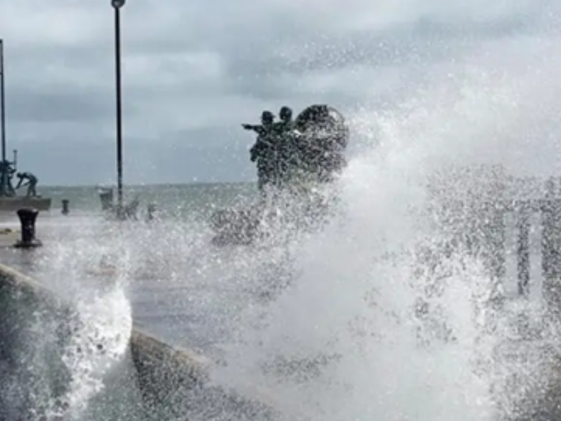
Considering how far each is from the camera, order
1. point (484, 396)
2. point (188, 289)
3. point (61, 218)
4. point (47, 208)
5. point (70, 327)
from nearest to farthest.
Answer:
point (484, 396) < point (70, 327) < point (188, 289) < point (61, 218) < point (47, 208)

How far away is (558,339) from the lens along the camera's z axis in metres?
8.23

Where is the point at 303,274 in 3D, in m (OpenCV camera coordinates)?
(0.15, 0.40, 6.99)

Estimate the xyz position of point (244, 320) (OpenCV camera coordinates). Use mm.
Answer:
(-314, 971, 9768)

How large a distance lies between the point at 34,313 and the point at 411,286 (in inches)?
313

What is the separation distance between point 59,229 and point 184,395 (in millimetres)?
25031

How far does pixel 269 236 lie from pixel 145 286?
5758 millimetres

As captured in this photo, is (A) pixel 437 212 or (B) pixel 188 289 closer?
(A) pixel 437 212

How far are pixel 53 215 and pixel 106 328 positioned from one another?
36.4 m

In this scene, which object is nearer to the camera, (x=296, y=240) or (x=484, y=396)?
(x=484, y=396)

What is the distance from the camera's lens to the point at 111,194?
1452 inches

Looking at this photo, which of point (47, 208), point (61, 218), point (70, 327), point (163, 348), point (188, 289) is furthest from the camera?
point (47, 208)

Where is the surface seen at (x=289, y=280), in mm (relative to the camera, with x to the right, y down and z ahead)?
(64, 482, 7641)

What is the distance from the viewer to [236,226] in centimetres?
1982

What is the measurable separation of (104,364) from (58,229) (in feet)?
73.6

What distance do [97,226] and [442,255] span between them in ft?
87.5

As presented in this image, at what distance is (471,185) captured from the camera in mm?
7898

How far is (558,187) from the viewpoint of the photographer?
8138 mm

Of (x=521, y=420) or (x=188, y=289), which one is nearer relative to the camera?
(x=521, y=420)

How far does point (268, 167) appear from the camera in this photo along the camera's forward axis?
67.8 feet

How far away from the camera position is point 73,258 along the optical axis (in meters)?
19.7

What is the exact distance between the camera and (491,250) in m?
7.98

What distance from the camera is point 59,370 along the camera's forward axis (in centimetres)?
1108
